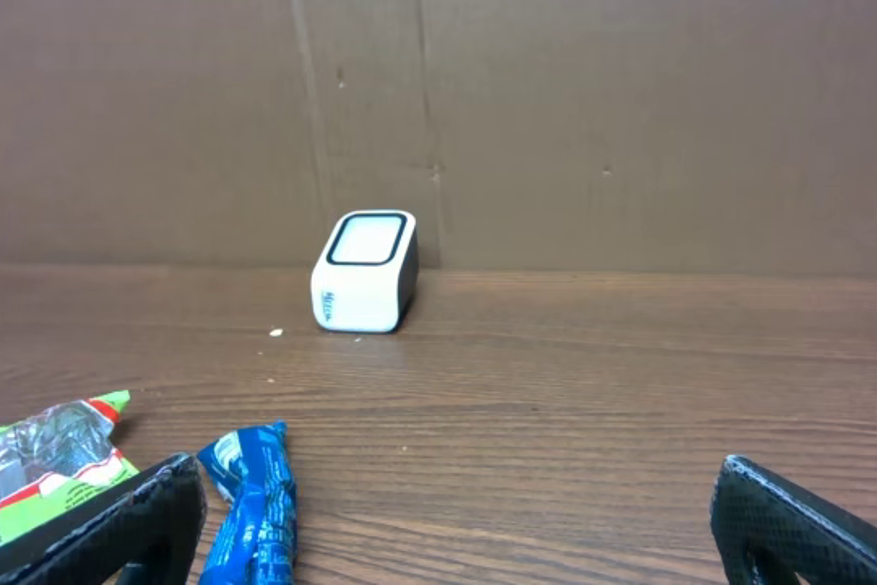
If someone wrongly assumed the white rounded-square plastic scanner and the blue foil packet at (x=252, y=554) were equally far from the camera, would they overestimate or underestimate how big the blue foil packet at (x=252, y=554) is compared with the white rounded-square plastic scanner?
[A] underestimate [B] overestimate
B

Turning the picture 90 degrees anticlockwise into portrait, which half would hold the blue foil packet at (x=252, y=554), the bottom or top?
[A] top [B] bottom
B

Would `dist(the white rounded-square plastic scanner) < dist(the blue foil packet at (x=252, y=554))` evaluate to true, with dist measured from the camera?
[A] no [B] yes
A

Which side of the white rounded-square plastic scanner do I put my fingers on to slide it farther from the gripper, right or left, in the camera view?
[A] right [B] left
A

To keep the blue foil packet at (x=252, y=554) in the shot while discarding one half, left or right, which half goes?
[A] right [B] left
A

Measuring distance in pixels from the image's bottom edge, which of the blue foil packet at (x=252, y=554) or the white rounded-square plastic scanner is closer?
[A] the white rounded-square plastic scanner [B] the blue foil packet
B

